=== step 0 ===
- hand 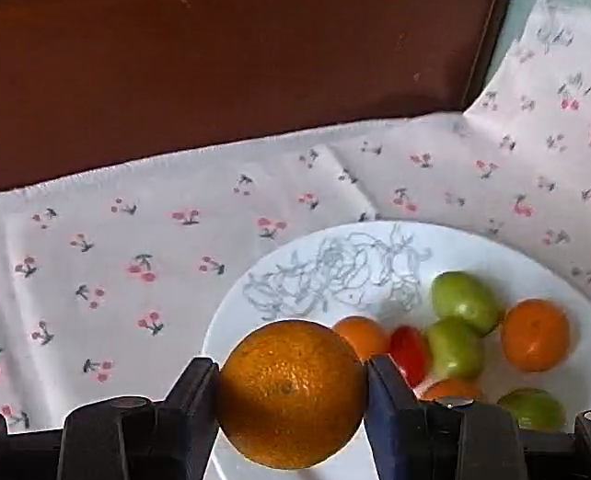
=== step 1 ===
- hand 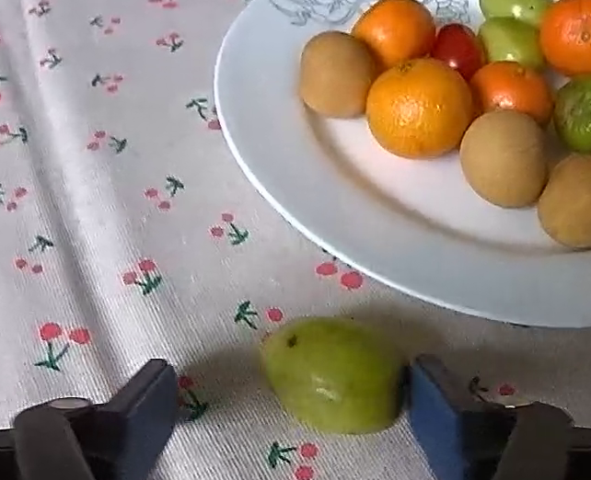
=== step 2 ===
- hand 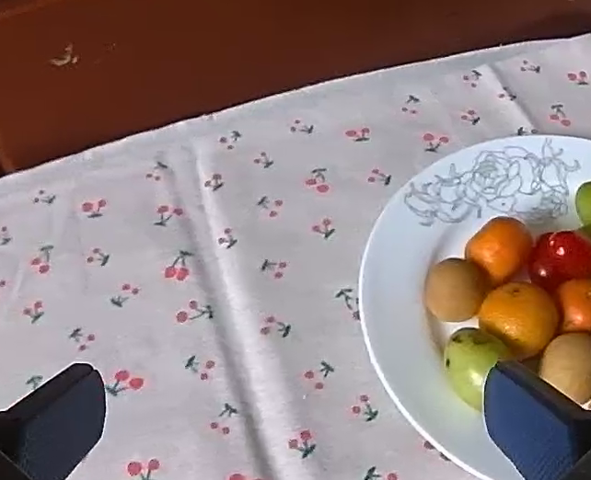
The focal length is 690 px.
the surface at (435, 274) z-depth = 11 inches
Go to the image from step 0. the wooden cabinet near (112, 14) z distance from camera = 12 inches
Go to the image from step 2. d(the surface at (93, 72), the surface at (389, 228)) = 7 inches
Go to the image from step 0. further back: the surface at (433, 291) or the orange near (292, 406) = the surface at (433, 291)
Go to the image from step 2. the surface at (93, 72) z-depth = 14 inches
